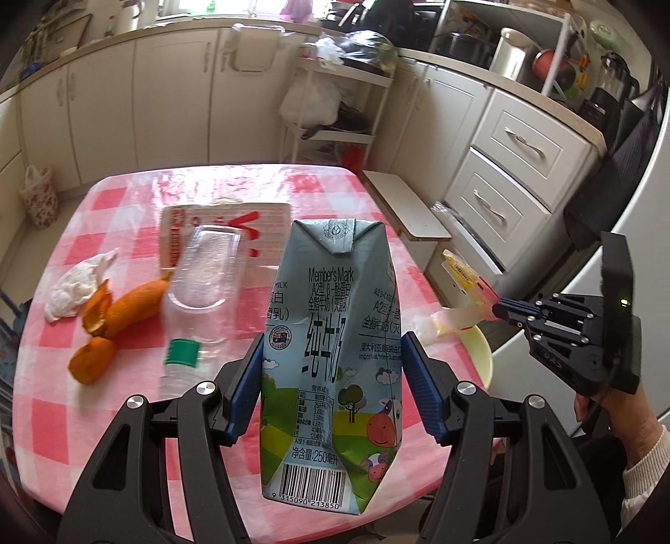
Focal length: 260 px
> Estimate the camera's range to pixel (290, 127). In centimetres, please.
88.2 cm
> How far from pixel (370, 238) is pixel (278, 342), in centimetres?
5.6 cm
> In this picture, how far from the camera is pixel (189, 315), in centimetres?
15.1 cm
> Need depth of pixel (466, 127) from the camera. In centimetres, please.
62.7 cm
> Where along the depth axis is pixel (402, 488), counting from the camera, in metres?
0.138 m
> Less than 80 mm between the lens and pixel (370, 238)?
No
